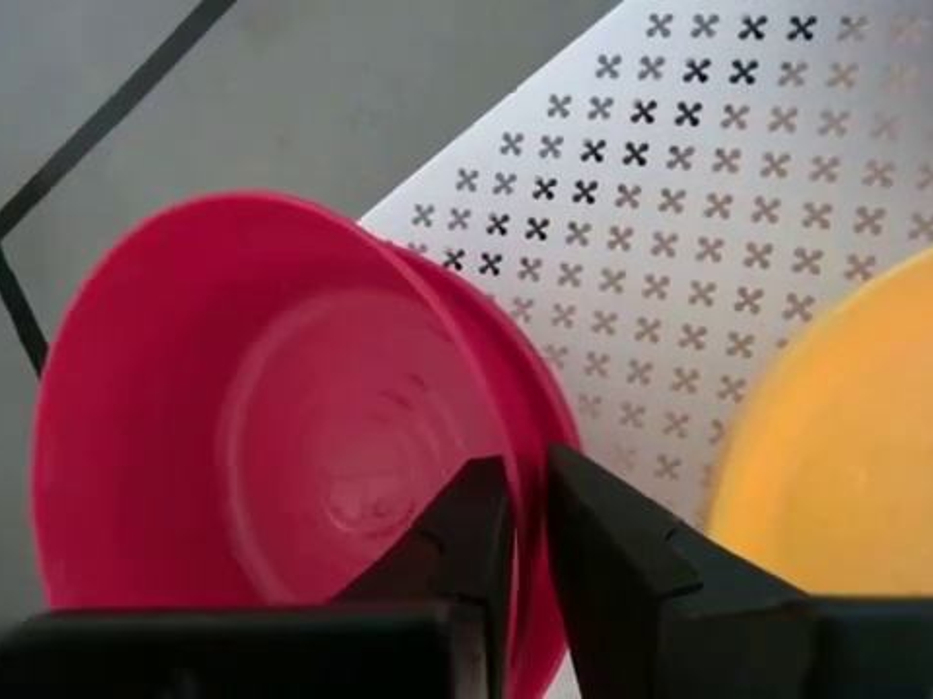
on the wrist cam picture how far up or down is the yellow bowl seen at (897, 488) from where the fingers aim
down 0.006 meters
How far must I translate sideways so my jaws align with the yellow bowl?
right 0.070 meters
